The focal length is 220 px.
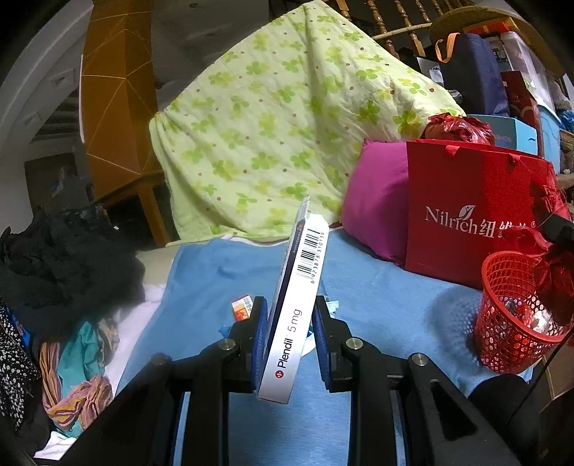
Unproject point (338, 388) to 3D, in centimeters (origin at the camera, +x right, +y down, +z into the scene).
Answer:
(1.9, 5.2, 6.7)

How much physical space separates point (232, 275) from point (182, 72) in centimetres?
386.6

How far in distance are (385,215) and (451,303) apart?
0.29 meters

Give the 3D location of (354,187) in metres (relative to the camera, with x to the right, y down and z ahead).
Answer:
(0.231, -0.198, 0.702)

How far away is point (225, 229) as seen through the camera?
3.432ft

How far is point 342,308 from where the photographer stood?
1.489 feet

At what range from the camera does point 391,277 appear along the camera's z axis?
0.51 m

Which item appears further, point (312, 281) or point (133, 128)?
point (133, 128)

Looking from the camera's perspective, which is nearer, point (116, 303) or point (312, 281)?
point (312, 281)

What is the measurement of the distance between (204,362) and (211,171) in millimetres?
1095

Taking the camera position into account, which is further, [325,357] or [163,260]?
[163,260]

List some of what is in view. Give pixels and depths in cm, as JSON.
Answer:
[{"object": "magenta cushion", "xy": [377, 201], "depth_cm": 57.1}, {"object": "small orange packet", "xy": [241, 308], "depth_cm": 47.1}, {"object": "blue sheet", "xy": [377, 298], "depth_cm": 45.6}, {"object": "green clover quilt", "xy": [273, 125], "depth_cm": 99.0}]

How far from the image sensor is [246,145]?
1.02 m

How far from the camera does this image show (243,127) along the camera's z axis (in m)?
0.99

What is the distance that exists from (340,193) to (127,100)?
120.3 cm

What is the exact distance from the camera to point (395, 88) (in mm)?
559

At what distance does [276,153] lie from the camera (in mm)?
1035

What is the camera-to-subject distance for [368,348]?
0.07m
